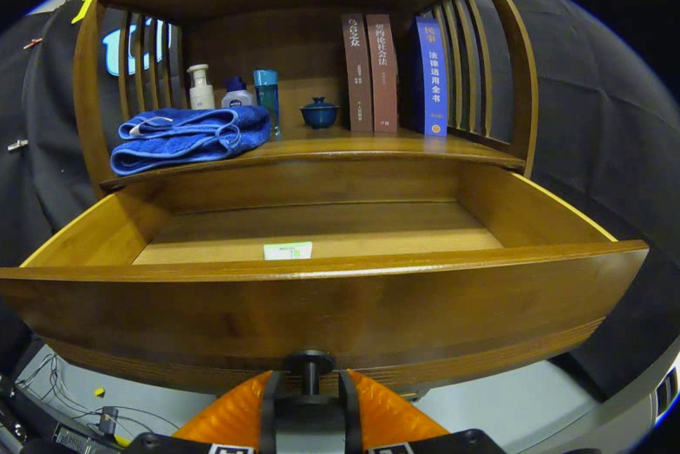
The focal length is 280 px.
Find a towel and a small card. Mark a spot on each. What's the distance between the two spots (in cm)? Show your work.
Towel: pixel (189, 136), depth ≈ 26.4 cm
Small card: pixel (287, 251), depth ≈ 33.4 cm
Difference across the image ≈ 17.8 cm
Depth difference = 33.4 - 26.4 = 7.0 cm
Straight-line distance = √(difference across the image² + depth difference²) = √(17.8² + 7.0²) = 19.1 cm
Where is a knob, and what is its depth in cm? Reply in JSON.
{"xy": [310, 365], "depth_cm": 13.4}
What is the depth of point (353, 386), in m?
0.117
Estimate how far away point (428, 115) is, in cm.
37.6
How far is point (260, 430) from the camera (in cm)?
8.2
